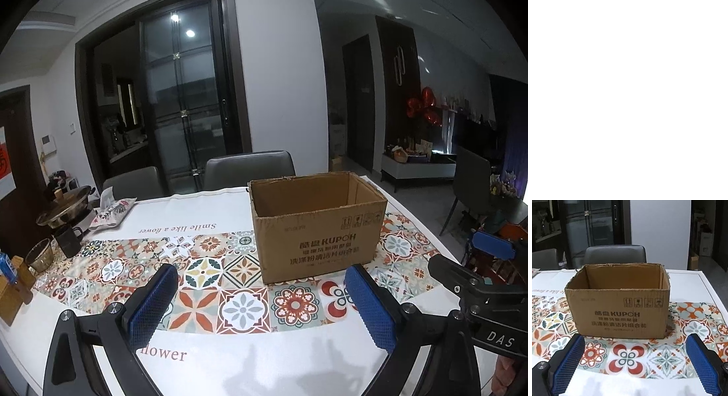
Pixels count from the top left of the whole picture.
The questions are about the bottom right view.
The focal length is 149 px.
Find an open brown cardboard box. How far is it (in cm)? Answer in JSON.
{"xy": [619, 310], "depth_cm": 32.1}
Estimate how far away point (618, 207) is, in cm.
135.2
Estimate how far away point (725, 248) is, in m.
2.54
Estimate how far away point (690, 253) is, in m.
1.49
